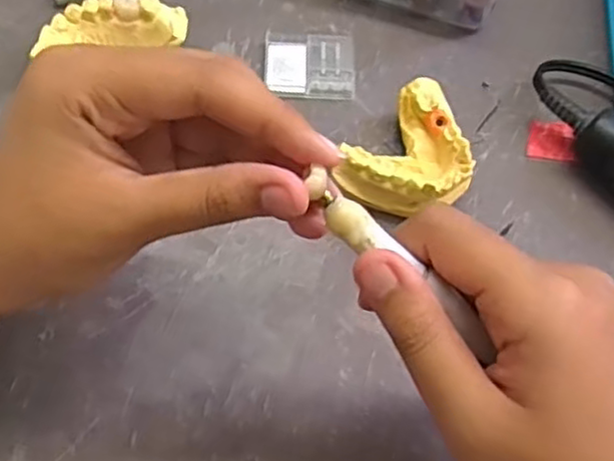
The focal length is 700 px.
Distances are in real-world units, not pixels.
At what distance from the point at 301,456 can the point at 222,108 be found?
143 millimetres

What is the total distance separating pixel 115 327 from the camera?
0.29 m

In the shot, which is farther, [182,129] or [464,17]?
[464,17]

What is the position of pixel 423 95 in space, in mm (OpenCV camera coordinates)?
(52, -60, 314)

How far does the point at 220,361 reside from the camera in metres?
0.28

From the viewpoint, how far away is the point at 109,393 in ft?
0.90

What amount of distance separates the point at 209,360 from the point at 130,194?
0.10 meters

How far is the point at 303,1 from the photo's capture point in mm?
367

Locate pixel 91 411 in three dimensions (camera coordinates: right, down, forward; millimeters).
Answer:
(-83, 70, 269)

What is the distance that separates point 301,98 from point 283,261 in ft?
0.28

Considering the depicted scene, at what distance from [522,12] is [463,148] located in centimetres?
11.6

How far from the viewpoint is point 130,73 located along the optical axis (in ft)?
0.62

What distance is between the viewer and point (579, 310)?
0.18 metres

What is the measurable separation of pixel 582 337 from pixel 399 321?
0.05m

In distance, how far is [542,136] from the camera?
13.25 inches

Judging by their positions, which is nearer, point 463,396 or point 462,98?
point 463,396

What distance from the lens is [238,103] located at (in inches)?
7.53

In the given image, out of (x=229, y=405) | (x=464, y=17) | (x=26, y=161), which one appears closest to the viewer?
(x=26, y=161)

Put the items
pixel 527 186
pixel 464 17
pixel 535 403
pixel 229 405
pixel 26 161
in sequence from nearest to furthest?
1. pixel 535 403
2. pixel 26 161
3. pixel 229 405
4. pixel 527 186
5. pixel 464 17

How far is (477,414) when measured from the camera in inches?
7.30

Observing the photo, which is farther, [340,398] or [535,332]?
[340,398]

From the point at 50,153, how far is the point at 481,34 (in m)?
0.24

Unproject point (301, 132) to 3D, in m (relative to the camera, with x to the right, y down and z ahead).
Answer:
(-0.001, -0.027, 0.196)
